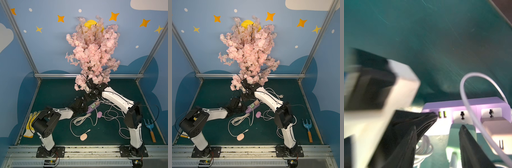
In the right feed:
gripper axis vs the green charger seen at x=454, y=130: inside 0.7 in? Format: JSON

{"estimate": false}

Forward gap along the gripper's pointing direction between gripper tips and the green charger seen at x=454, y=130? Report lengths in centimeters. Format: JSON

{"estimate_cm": 3.3}

